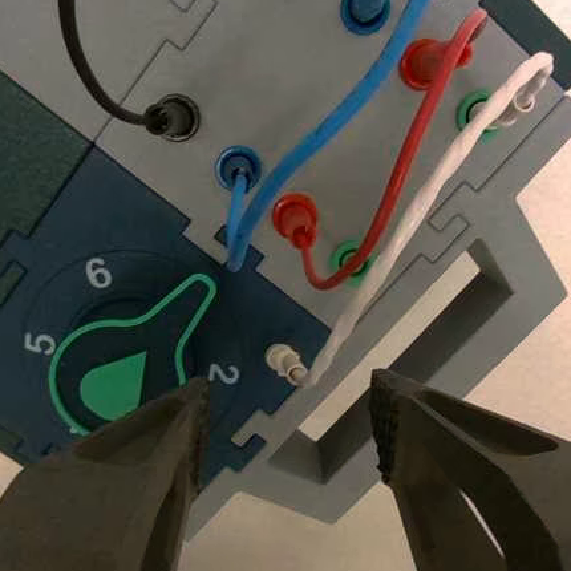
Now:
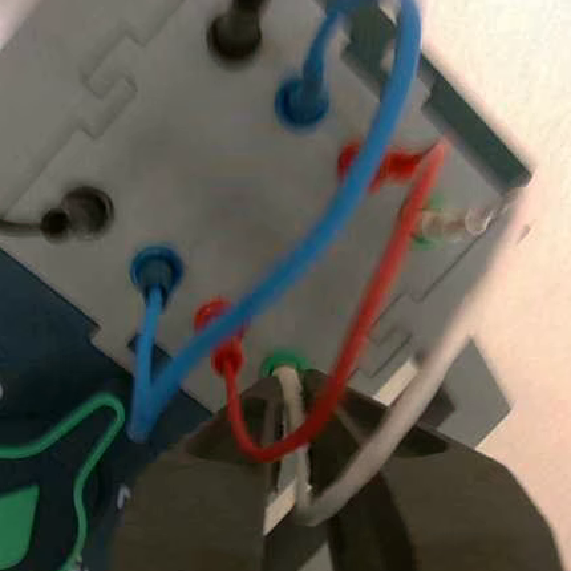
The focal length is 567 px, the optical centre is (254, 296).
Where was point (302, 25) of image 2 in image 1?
out of view
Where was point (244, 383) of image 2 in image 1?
[319, 262]
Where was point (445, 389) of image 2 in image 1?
[503, 273]
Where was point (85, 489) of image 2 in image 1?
[184, 355]
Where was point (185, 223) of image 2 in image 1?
[262, 125]
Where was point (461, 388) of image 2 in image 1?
[518, 272]
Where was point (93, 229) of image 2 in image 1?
[185, 127]
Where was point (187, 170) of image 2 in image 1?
[264, 76]
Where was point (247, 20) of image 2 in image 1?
out of view
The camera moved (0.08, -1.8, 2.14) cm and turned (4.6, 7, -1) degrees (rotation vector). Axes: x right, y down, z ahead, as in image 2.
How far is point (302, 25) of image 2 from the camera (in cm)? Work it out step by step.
In image 1: out of view, so can't triangulate
Depth ≈ 13.7 cm
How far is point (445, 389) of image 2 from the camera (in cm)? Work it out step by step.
In image 1: (503, 273)
Lens distortion: small
Without the rotation = (503, 273) rotated by (-4.6, -7, 1) degrees = (424, 322)
Disparity in y = 322 - 389 = -67 px
Pixels from centre = 322 - 296 = 26 px
Depth = (focal length × move down - pixels from centre × move ahead) / disparity = (567 × (-1.8) - 26 × 2.14) / (-67) = (-1020.6 - 55.64) / (-67) = -1076.24 / (-67) = 16.1 cm
